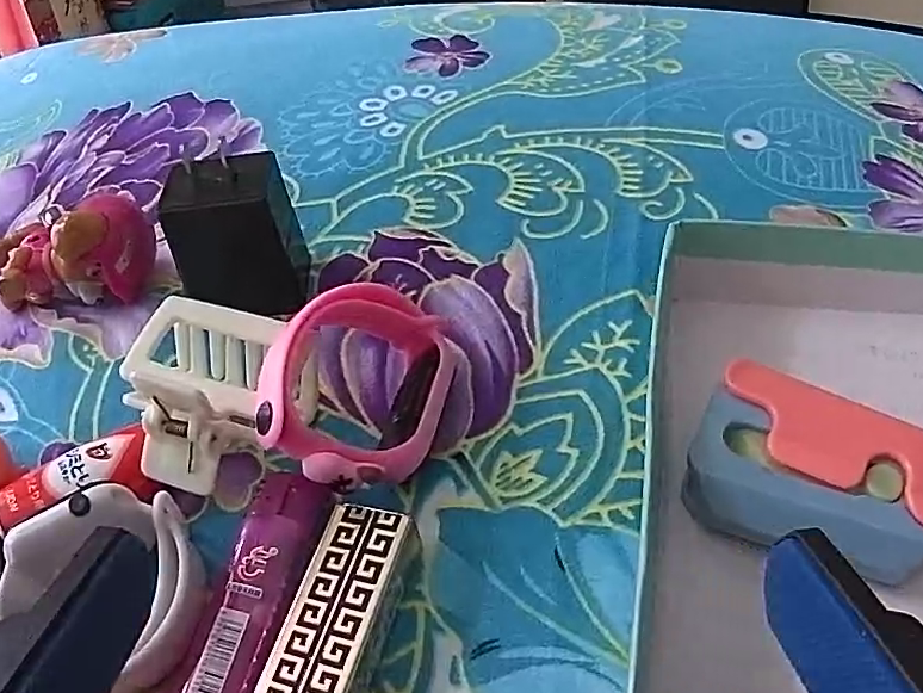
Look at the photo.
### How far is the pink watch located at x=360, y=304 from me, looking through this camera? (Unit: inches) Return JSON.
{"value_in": 7.9}

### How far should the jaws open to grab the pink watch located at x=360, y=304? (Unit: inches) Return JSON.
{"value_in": 2.0}

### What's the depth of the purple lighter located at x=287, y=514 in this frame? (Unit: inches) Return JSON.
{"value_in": 7.1}

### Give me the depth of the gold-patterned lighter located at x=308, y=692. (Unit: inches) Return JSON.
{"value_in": 5.5}

